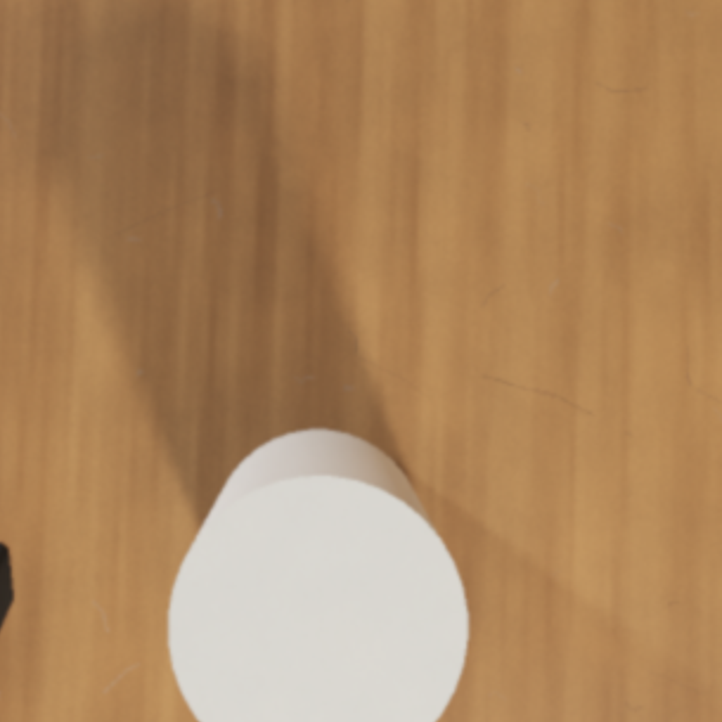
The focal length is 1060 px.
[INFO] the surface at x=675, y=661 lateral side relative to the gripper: right
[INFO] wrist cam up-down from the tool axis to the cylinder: down: 0.04 m
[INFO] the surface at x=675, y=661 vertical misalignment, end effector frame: down: 0.10 m
